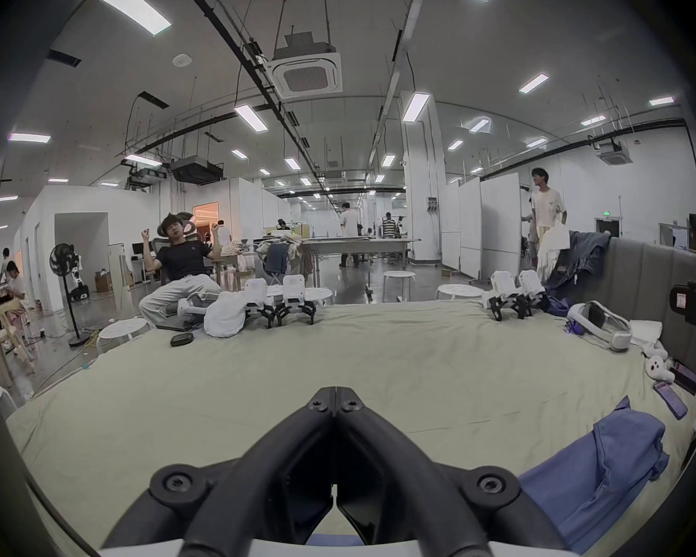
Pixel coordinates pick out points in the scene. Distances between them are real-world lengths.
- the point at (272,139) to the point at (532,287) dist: 7.75 metres
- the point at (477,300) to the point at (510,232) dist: 2.80 metres
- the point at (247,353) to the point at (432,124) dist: 7.10 metres
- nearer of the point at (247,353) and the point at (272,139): the point at (247,353)
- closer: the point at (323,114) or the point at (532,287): the point at (532,287)
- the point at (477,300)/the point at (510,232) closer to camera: the point at (477,300)
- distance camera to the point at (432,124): 5.28 metres
